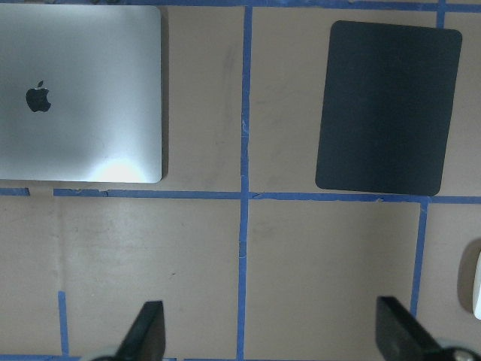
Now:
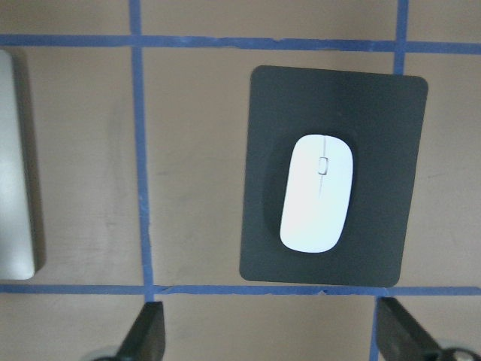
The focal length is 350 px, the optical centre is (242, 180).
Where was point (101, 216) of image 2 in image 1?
[213, 135]
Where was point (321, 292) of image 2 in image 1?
[378, 199]
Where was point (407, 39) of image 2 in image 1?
[446, 2]
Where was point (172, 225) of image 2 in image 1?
[266, 143]
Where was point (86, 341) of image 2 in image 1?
[194, 237]
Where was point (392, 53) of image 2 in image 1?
[435, 12]
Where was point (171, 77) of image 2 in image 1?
[271, 29]
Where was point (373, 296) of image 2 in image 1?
[420, 203]
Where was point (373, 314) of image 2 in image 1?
[419, 219]
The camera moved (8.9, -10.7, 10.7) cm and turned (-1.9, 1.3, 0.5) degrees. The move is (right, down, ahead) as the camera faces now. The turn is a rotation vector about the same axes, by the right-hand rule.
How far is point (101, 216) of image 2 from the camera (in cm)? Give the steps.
In image 1: (213, 135)
Lens distortion: small
Corrected for the turn = (213, 135) rotated by (1.9, -1.3, -0.5) degrees = (204, 123)
Parallax in x = 204 - 101 = 103 px
Pixels from centre = 204 - 242 = -38 px
Depth = (focal length · move right - pixels from centre · move ahead) / parallax = (350 · 8.9 - (-38) · 10.7) / 103 = (3115 - (-406.6)) / 103 = 3521.6 / 103 = 34.2 cm
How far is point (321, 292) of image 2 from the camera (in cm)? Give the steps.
In image 1: (378, 199)
Lens distortion: small
Corrected for the turn = (378, 199) rotated by (1.9, -1.3, -0.5) degrees = (369, 186)
Parallax in y = 186 - 292 = -106 px
Pixels from centre = 186 - 180 = 6 px
Depth = (focal length · move down - pixels from centre · move ahead) / parallax = (350 · (-10.7) - 6 · 10.7) / (-106) = (-3745 - 64.2) / (-106) = -3809.2 / (-106) = 35.9 cm
